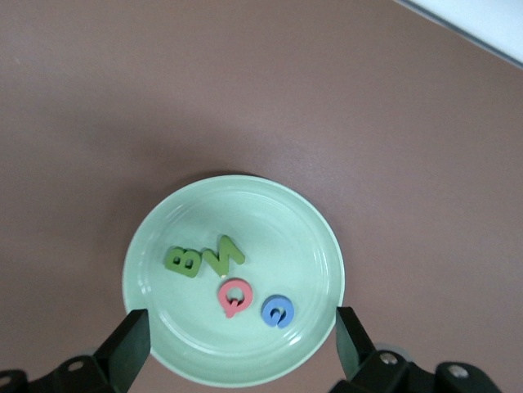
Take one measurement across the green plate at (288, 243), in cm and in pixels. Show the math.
Actual size ≈ 19.5 cm
Edge pixels: (181, 189), (288, 371)
Size in pixels = √((288 - 181)² + (371 - 189)²) = 211 px
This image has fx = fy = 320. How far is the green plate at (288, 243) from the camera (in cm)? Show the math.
Distance from the camera = focal length × actual size / size in pixels = 320 × 19.5 / 211 = 29.6 cm
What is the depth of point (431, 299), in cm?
32.3
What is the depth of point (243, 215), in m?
0.293
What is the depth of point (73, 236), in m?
0.289
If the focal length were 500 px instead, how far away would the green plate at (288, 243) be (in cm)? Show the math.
Distance from the camera = focal length × actual size / size in pixels = 500 × 19.5 / 211 = 46.2 cm
